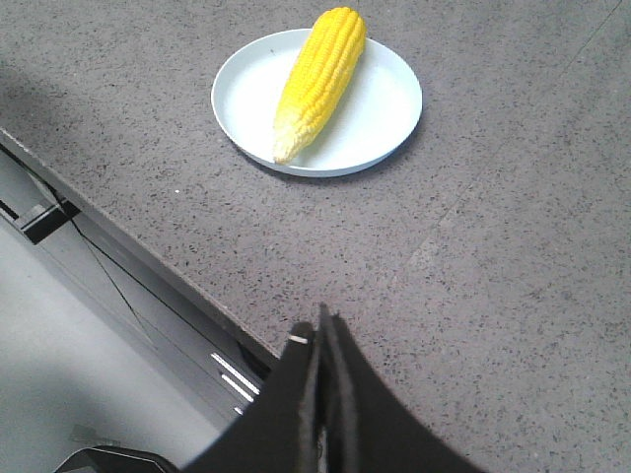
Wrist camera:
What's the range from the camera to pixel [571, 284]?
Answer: Roughly 13.7 inches.
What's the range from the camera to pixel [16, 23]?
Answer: Roughly 19.9 inches.
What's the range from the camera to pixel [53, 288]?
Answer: Roughly 49.9 inches.
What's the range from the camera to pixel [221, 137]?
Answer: Roughly 16.6 inches.
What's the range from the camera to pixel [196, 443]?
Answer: Roughly 41.8 inches.
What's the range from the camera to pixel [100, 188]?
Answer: Roughly 15.2 inches.
